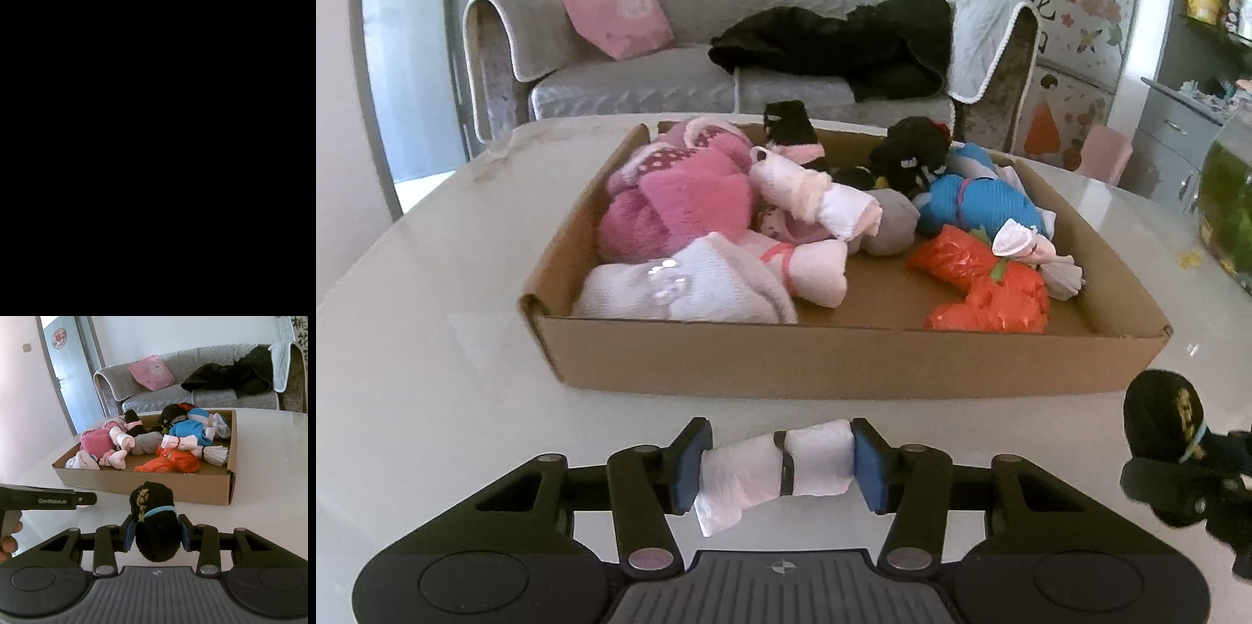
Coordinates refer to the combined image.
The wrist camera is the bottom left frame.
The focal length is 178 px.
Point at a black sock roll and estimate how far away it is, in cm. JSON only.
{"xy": [154, 519], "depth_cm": 11.4}
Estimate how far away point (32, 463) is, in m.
1.239
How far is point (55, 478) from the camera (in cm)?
37.7
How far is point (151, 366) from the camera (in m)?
1.411
